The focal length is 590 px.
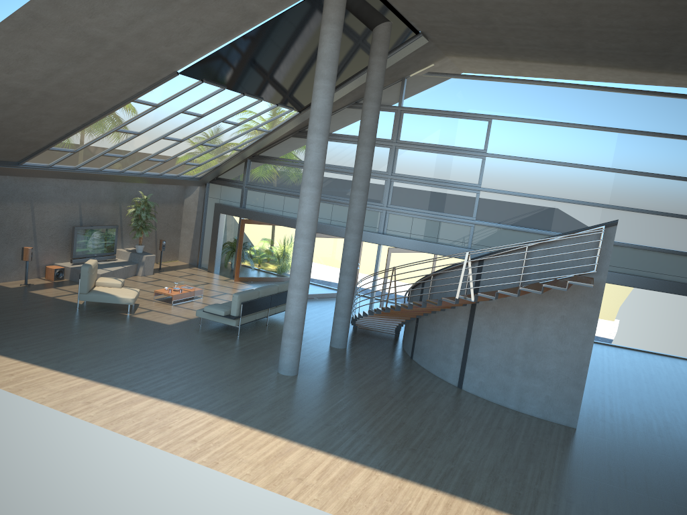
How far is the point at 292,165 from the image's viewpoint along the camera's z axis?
1782 centimetres

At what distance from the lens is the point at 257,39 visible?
11030 millimetres

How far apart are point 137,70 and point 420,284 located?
7053 mm

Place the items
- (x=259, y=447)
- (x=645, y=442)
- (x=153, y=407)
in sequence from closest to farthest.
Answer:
(x=259, y=447), (x=153, y=407), (x=645, y=442)

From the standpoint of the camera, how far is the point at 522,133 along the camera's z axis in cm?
1516

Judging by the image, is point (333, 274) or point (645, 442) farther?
point (333, 274)

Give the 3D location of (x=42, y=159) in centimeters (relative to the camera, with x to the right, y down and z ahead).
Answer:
(-675, -220, 1334)

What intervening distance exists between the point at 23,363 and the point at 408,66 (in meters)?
11.0

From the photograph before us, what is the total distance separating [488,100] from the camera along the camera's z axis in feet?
50.4

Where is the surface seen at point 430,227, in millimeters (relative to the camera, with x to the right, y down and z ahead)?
(2356, -810, 16137)

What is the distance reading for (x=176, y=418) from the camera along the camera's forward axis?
856 cm

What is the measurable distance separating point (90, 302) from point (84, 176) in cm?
333

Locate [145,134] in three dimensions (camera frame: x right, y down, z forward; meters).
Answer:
(-4.61, -2.87, 13.88)

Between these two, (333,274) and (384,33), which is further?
(333,274)

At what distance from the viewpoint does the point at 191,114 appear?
44.3 feet

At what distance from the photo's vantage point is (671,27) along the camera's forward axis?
34.7ft

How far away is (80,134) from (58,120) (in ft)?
3.03

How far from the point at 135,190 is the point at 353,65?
8.32 metres

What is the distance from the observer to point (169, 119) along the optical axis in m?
13.3

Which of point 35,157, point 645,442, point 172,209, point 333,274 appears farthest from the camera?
point 172,209

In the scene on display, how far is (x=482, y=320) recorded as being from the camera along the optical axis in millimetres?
11109

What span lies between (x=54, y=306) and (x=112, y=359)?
3730mm

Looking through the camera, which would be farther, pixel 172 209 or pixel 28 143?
pixel 172 209
